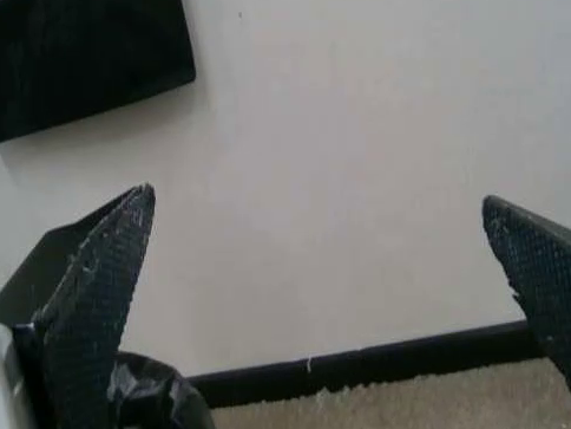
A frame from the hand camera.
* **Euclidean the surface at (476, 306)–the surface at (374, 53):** 31.5 cm.
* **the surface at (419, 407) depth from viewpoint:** 57.4 cm.
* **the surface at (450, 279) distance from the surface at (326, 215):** 18.9 cm.
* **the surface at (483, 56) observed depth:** 43.7 cm.
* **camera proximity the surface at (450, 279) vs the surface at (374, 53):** The surface at (374, 53).
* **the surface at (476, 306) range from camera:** 56.2 cm.
